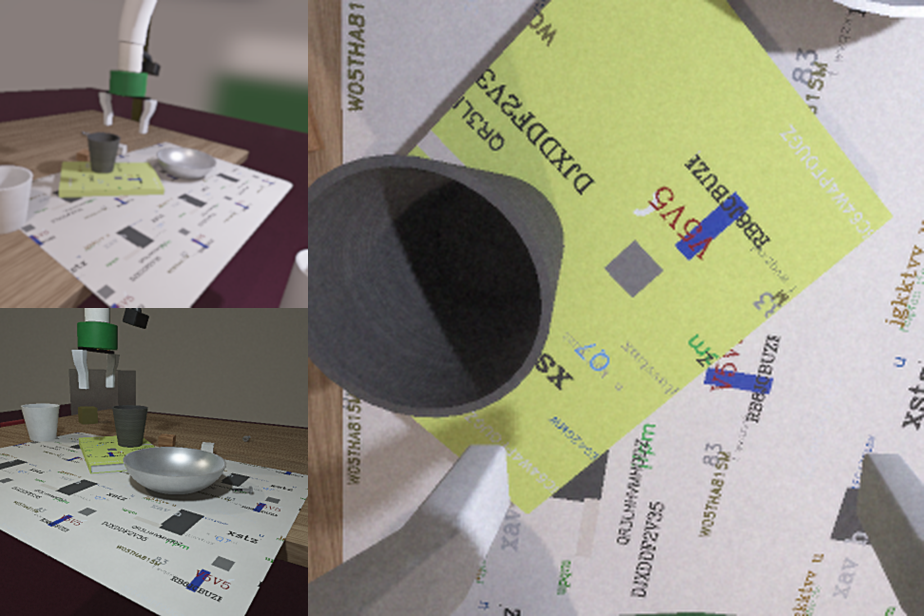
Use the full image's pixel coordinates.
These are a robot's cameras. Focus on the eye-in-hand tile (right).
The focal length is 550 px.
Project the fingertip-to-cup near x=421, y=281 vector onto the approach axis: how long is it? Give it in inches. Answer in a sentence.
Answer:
The gripper's remaining advance to be level with the cup near x=421, y=281 is 3.8 inches.
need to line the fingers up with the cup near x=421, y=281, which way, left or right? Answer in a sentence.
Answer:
Compared with the jaws, the cup near x=421, y=281 is off to the left.
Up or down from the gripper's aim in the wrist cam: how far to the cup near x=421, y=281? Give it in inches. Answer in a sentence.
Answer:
In the gripper's frame, the cup near x=421, y=281 sits relative to its pointing line, up or down, at 0.8 inches up.
